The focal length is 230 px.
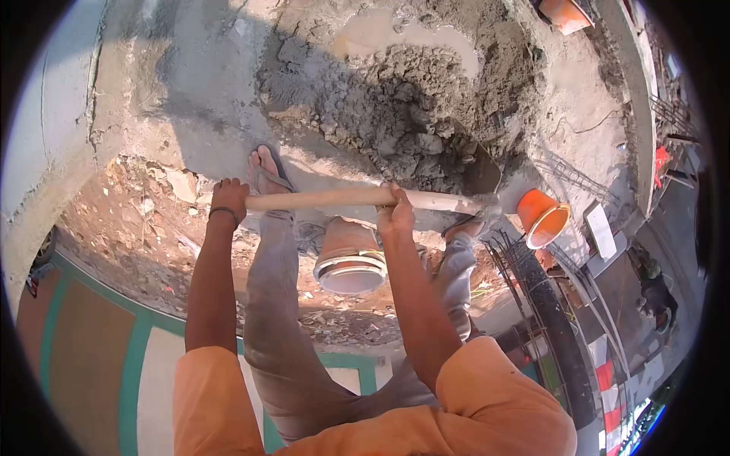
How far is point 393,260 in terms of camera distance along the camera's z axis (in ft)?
1.405

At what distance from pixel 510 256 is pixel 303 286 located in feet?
4.053

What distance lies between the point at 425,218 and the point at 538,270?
1.069 meters

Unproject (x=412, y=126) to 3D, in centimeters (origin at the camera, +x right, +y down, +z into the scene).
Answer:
(18.4, -32.3, 71.2)

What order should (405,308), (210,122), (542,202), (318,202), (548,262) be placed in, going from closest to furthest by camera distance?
(405,308)
(318,202)
(210,122)
(542,202)
(548,262)

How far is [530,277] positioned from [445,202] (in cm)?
121.4

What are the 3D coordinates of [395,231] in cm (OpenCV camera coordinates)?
(7.4, 1.4, 44.1)

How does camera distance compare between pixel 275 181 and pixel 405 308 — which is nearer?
pixel 405 308

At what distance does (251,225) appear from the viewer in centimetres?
98.1

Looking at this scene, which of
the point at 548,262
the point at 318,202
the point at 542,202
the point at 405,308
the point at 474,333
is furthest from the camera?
the point at 548,262

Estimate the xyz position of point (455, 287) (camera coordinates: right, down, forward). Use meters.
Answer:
(0.308, 0.199, 0.662)

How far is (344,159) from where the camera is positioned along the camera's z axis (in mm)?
736

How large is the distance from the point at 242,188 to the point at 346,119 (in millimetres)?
431

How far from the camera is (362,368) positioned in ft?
7.639

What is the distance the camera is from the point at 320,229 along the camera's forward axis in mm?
1044

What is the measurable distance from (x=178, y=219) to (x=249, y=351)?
0.942 m

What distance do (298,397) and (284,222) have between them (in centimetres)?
41.8

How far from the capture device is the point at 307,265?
4.151ft

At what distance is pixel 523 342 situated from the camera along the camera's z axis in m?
2.679

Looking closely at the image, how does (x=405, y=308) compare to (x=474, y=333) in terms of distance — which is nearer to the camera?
(x=405, y=308)

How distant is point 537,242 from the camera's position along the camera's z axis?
0.800m

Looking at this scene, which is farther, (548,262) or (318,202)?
(548,262)

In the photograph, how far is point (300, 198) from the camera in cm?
48.0
